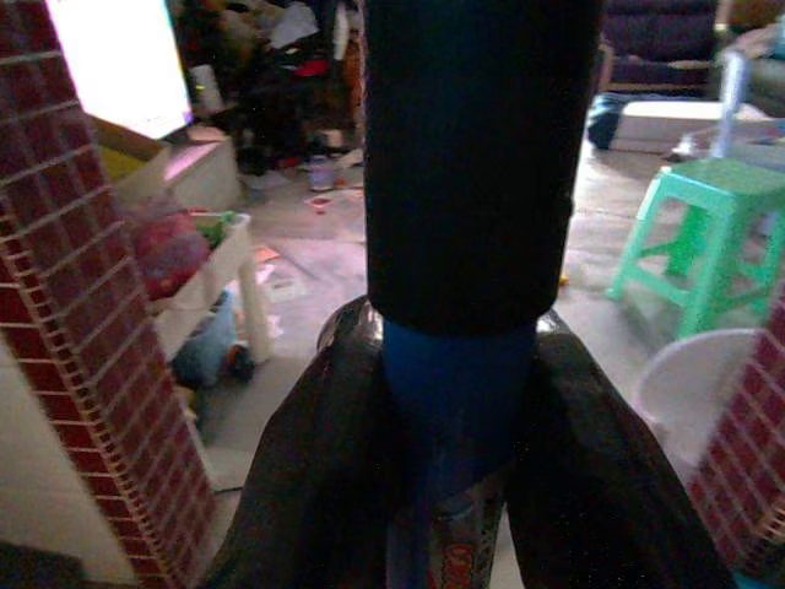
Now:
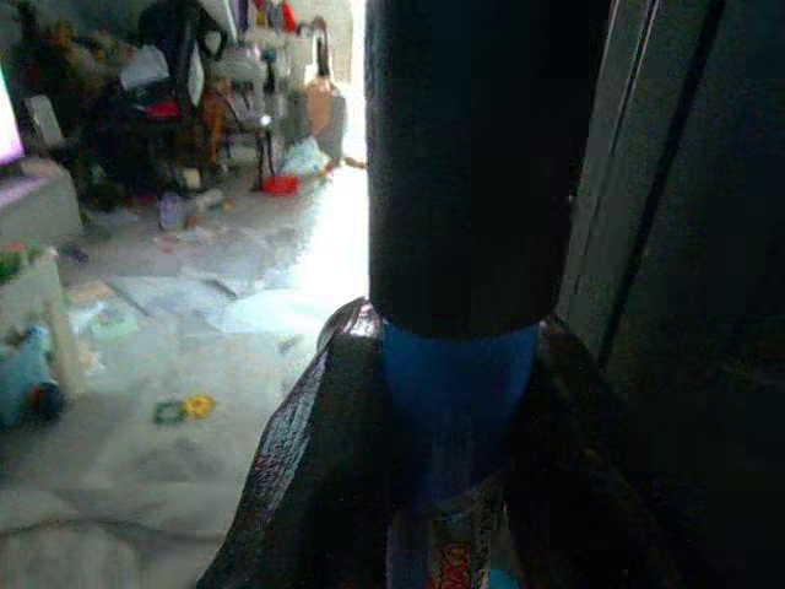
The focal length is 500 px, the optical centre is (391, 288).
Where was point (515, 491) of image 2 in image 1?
on the gripper
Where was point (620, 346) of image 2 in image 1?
out of view
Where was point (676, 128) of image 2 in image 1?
out of view
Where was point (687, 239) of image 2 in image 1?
out of view
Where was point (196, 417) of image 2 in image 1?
hidden
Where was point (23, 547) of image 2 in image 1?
hidden
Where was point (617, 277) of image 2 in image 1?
out of view
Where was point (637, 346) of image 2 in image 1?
out of view
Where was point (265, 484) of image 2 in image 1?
on the gripper
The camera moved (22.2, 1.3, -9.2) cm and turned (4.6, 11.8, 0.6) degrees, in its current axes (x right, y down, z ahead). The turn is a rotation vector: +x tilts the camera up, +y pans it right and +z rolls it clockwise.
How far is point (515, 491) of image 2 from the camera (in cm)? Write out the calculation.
Match in image 1: it moves with the camera, so can't triangulate
Depth ≈ 7.3 cm
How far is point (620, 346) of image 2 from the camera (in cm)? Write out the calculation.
Match in image 1: out of view, so can't triangulate
Depth ≈ 63.9 cm
